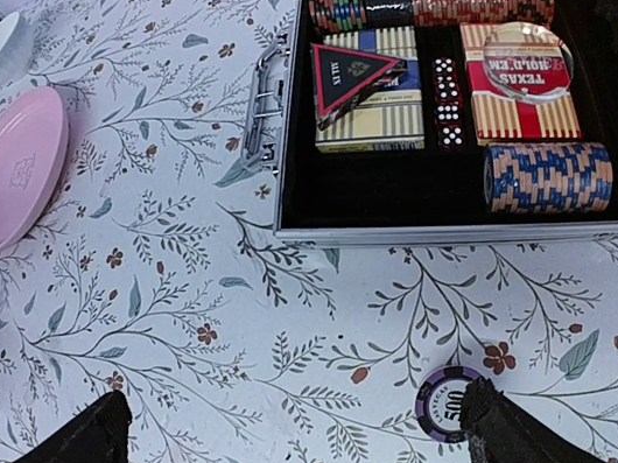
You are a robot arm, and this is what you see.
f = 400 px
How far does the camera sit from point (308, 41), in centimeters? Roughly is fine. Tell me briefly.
The range from the camera to point (308, 41) is 25 cm.
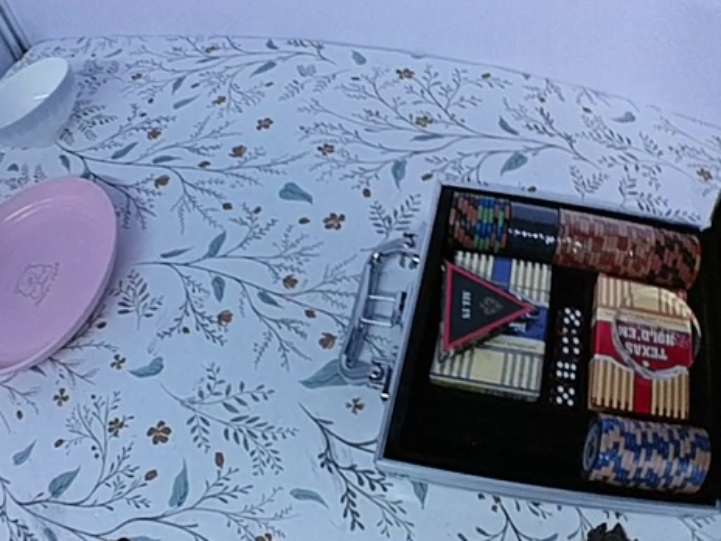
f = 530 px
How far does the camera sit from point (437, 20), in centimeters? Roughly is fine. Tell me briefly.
The range from the camera to point (437, 20) is 47 cm.
